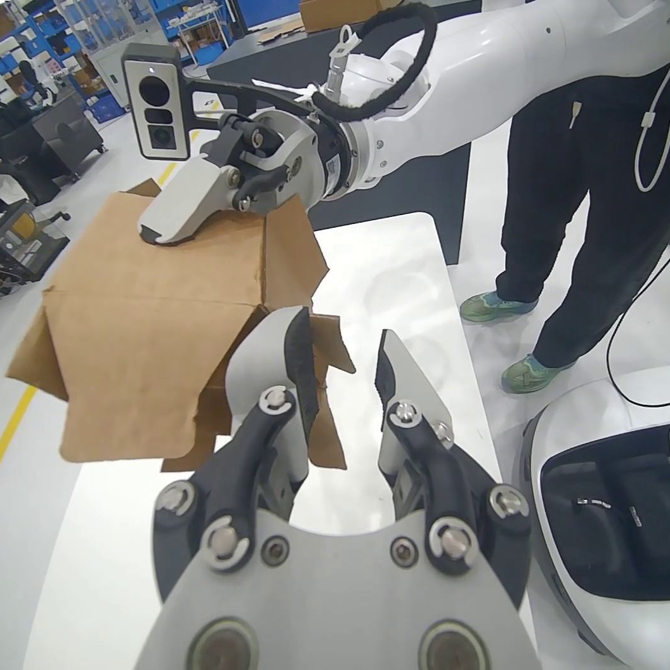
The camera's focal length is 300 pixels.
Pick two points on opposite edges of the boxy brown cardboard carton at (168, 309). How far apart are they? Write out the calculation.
Actual size ≈ 13.3 cm
Opposite edges: (72, 461), (231, 212)
Apparent size = sqrt((231 - 72)^2 + (461 - 212)^2) = 295 px
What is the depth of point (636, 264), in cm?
57.4
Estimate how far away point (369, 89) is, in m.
0.233
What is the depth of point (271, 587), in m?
0.052
